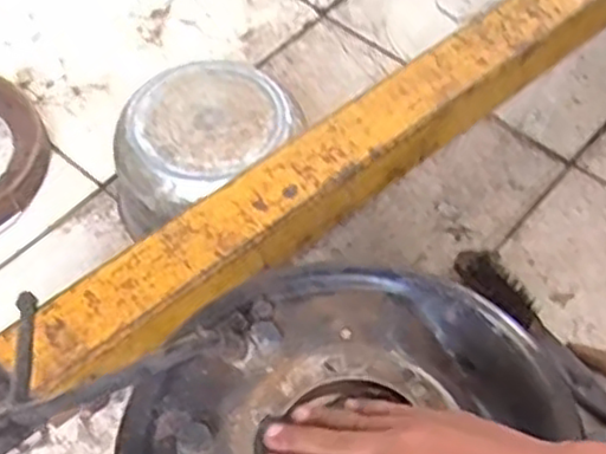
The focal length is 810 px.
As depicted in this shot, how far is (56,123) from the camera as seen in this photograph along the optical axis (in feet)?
3.332

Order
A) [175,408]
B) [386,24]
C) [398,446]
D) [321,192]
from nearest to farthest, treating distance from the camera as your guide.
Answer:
[398,446] → [175,408] → [321,192] → [386,24]

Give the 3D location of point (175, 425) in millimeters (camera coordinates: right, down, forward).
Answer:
(-77, 120, 487)

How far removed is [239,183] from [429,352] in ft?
0.972

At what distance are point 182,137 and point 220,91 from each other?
0.074 m

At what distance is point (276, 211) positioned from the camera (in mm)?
740

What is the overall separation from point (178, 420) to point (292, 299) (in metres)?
0.113

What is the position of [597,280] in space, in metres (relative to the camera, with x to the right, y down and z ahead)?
(0.329, 0.060, 0.884)

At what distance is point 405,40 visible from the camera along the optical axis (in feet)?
3.581

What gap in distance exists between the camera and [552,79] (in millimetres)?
1043

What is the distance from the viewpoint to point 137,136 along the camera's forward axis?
0.840 metres

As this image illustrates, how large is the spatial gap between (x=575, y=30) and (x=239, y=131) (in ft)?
1.271

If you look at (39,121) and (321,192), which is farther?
(39,121)

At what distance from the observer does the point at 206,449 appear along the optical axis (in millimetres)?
474

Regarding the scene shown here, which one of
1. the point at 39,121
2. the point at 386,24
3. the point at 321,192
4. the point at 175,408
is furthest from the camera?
the point at 386,24

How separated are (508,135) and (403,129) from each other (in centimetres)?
28.0

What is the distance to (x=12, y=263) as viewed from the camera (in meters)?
0.913

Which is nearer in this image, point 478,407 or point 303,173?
point 478,407

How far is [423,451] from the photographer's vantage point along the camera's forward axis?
14.87 inches

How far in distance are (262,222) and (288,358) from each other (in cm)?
23.4

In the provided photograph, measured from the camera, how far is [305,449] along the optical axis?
0.423m

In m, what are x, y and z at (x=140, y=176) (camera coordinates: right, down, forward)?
(-0.165, -0.051, 0.828)

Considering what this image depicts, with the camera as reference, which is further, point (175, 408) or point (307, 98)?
point (307, 98)
